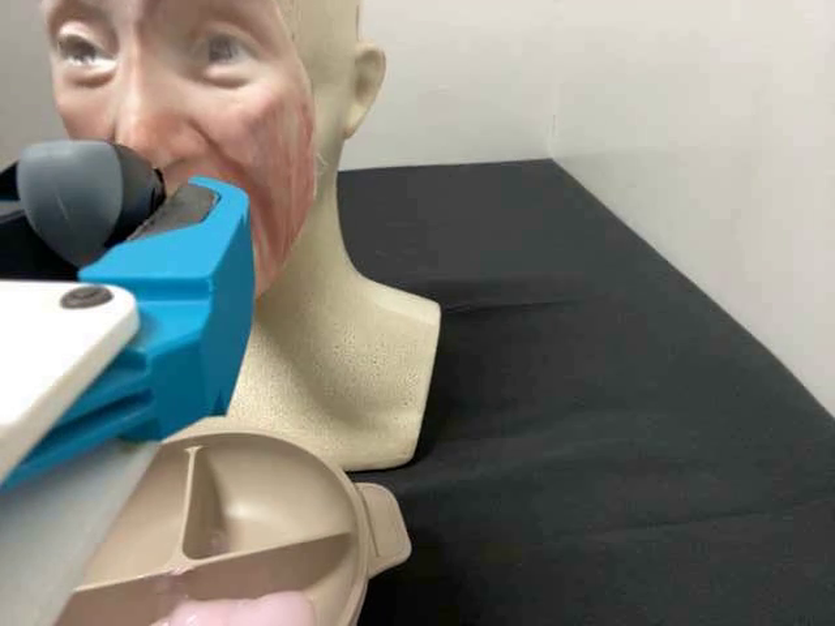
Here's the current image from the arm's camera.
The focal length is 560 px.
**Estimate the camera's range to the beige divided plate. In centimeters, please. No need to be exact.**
About 32 cm.

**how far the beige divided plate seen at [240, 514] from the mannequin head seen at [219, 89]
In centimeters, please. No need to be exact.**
About 22 cm.

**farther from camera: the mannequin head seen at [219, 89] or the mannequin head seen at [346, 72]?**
The mannequin head seen at [346, 72].

